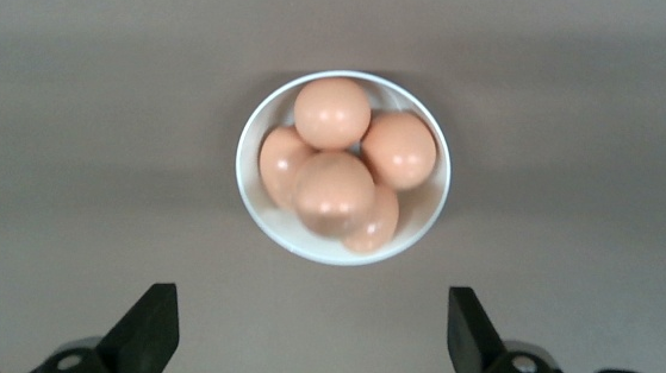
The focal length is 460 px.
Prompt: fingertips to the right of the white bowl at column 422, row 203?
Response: nope

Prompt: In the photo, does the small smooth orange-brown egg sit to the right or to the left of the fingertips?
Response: right

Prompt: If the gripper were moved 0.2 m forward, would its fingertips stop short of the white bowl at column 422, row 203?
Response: nope

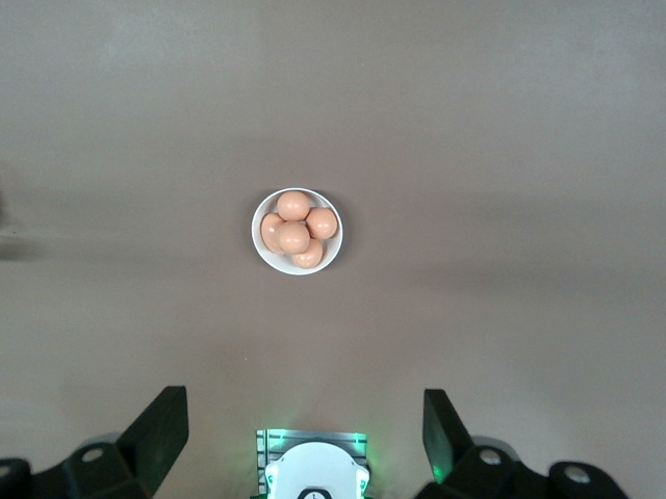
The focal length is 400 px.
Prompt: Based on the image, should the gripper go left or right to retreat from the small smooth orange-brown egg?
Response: right

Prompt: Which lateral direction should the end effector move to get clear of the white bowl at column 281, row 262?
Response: right

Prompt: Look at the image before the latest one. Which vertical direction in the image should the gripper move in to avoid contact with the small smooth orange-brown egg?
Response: down

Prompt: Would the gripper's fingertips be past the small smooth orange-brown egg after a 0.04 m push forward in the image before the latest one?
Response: nope

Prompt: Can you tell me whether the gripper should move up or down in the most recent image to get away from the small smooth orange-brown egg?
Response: down

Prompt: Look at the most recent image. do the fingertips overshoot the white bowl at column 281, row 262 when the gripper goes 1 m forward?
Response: yep

